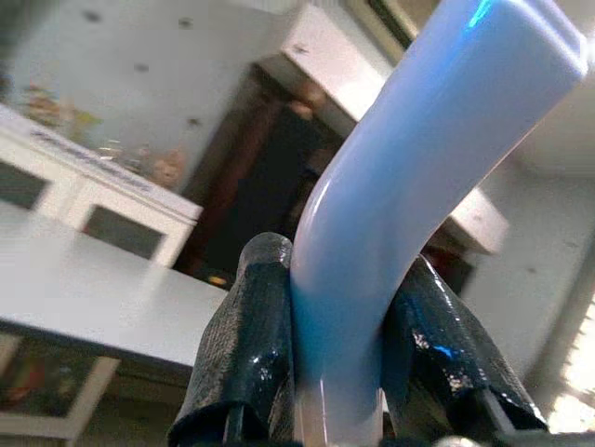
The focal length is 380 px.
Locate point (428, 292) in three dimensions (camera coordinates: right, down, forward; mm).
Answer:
(23, 12, 65)

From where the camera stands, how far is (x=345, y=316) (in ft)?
0.22

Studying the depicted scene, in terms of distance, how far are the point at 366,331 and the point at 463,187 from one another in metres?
0.03

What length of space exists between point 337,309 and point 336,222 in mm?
16

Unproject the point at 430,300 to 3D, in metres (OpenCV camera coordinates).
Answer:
(0.023, 0.013, 0.064)

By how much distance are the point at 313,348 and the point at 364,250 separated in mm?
22

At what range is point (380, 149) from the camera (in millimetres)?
61

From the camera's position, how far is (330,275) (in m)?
0.07

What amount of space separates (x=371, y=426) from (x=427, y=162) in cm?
5.7

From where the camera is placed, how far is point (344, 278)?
0.07 m

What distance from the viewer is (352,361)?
0.07m

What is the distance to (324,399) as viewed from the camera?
0.250 ft

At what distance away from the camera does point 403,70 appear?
0.06 meters

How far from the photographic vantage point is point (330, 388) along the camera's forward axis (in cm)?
7.5

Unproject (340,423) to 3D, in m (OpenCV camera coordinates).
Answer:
(0.009, 0.042, 0.079)

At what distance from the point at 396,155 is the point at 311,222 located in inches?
0.73

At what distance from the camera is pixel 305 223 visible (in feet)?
0.23
